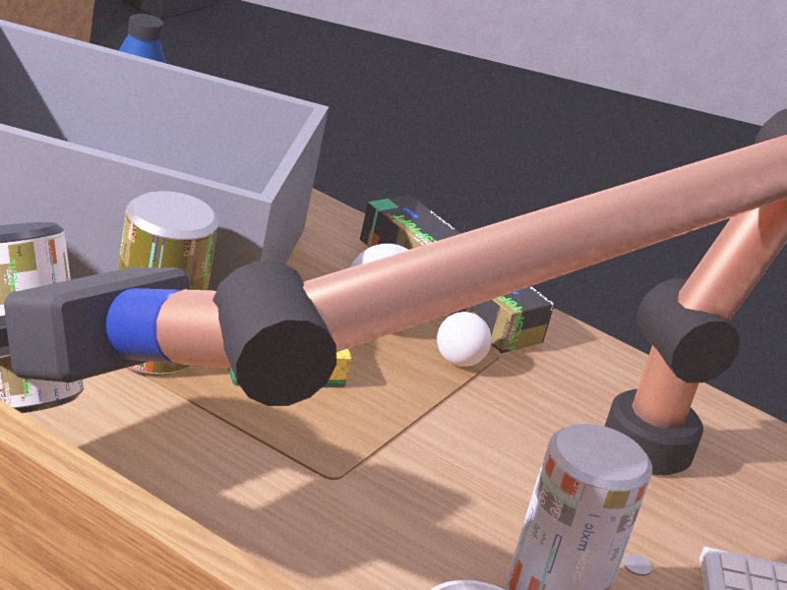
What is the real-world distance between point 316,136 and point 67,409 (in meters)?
0.340

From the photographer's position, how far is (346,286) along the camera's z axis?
2.838ft

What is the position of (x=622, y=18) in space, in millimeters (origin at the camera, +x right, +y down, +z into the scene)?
(588, -712, 4140)

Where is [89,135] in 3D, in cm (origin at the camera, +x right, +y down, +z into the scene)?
(-26.6, -13.9, 140.5)

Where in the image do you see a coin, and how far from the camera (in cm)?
(637,564), 110.2 cm

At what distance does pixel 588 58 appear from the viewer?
420.2cm

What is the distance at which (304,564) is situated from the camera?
1.033 meters

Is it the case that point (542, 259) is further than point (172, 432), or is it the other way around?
point (172, 432)

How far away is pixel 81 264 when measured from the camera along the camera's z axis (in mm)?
1243

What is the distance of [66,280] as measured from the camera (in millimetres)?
996

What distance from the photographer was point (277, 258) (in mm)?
1304

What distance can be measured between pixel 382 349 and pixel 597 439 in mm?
307

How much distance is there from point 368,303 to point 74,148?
41.6cm

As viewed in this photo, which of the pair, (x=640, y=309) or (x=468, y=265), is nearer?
(x=468, y=265)

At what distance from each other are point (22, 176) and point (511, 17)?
10.109 feet

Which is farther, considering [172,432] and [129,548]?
[172,432]

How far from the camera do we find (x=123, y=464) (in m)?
1.084

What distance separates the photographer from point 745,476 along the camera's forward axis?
1.229 metres
